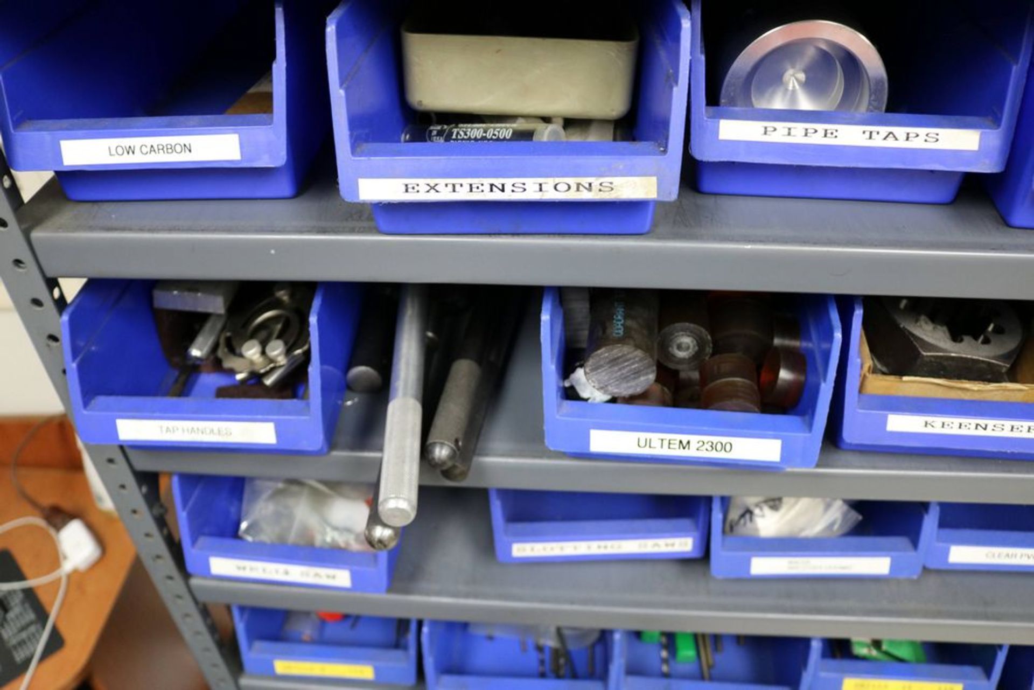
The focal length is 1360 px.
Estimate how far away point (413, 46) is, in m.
0.588
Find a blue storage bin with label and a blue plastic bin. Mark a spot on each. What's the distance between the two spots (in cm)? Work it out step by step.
Blue storage bin with label: at (695, 424), depth ~ 63.2 cm
Blue plastic bin: at (197, 415), depth ~ 64.8 cm
Offset across the image ~ 23.4 cm
Depth offset = 64.8 - 63.2 = 1.6 cm
Straight-line distance = sqrt(offset across the image**2 + depth offset**2) = sqrt(23.4**2 + 1.6**2) = 23.5 cm
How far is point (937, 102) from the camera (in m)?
0.624
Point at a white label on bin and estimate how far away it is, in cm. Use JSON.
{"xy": [508, 189], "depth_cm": 56.8}
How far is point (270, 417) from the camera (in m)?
0.644
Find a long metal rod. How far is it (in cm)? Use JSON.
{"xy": [404, 413], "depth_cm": 63.6}
